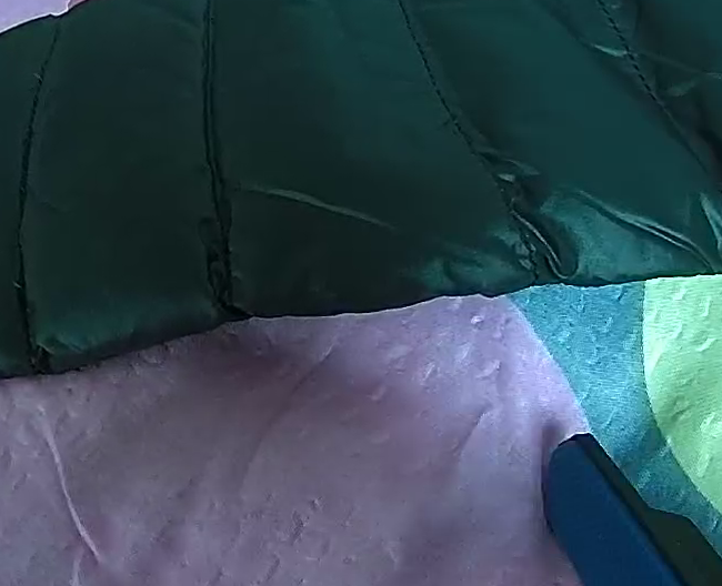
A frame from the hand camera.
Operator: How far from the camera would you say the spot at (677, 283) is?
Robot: 11.9 cm
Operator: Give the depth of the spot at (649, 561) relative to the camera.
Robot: 7.8 cm
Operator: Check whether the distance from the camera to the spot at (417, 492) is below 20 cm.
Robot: Yes
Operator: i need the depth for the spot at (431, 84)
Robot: 13.4 cm
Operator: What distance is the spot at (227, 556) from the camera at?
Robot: 10.5 cm
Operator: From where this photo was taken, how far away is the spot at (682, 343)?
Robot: 11.2 cm
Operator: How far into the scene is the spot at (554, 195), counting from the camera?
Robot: 11.8 cm
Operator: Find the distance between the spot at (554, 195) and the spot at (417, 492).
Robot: 5.6 cm
